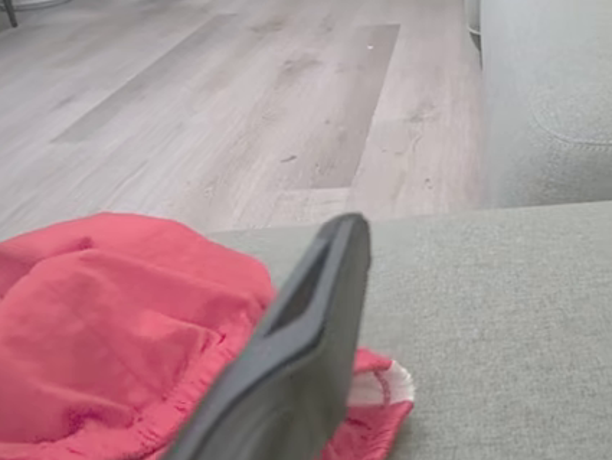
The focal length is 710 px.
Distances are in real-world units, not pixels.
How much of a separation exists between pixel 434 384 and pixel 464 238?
140 mm

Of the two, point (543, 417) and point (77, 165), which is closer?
point (543, 417)

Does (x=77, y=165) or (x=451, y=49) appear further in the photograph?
(x=451, y=49)

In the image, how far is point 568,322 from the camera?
322mm

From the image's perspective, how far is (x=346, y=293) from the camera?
0.094m

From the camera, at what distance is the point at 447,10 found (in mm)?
2463

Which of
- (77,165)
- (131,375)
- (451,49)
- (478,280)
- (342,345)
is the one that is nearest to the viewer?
(342,345)

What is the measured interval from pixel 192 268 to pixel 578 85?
20.57 inches

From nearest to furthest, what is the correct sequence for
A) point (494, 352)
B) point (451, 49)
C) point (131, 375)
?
1. point (131, 375)
2. point (494, 352)
3. point (451, 49)

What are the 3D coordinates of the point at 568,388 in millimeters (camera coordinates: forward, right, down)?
(284, 108, 67)

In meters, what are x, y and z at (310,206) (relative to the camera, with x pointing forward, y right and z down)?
(1.305, 0.012, -0.042)

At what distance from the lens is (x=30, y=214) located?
145.2cm

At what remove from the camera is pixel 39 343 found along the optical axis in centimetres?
26.1

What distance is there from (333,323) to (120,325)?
0.640ft

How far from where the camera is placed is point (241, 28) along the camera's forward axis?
101.57 inches

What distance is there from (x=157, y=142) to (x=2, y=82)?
837mm

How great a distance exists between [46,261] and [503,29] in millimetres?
888

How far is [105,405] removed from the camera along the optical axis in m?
0.259

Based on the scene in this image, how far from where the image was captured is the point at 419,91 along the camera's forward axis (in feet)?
5.801

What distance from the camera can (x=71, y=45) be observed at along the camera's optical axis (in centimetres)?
264.0

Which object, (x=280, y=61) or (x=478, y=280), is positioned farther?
(x=280, y=61)

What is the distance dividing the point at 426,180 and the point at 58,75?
4.536ft

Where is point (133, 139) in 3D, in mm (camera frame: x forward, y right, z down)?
(1735, -375, -209)
